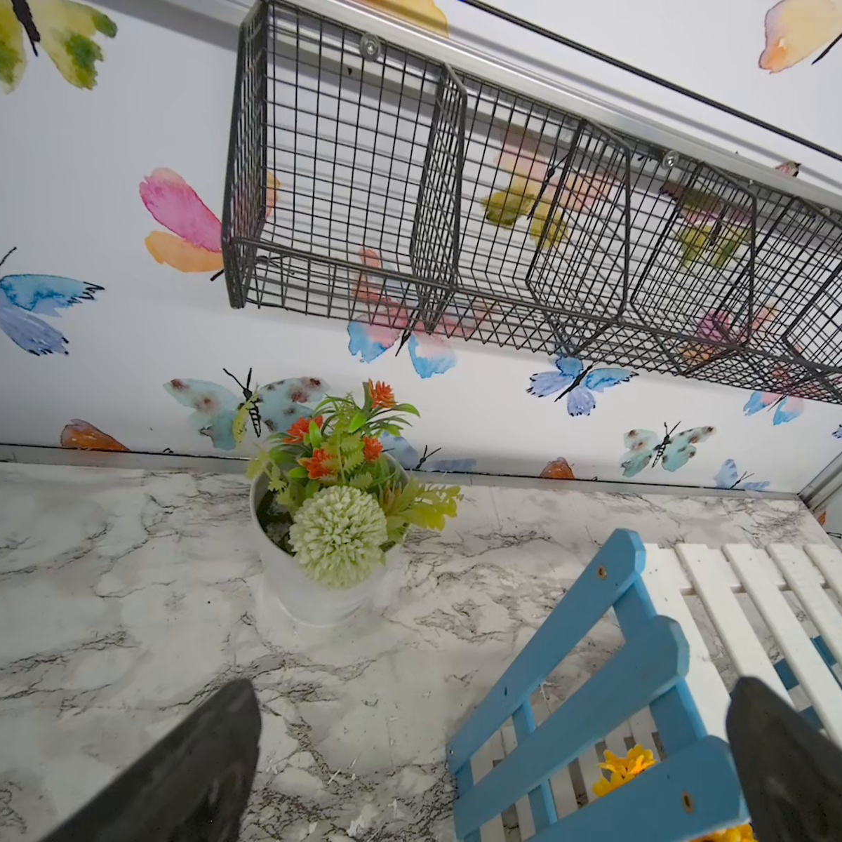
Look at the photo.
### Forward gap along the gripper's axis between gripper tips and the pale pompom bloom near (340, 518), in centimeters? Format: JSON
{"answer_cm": 19.0}

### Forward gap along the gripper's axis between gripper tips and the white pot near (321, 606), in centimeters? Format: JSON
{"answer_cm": 22.3}

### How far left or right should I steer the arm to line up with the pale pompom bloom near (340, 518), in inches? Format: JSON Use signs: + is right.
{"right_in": -3.7}

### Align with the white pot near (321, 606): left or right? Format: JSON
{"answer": "left"}

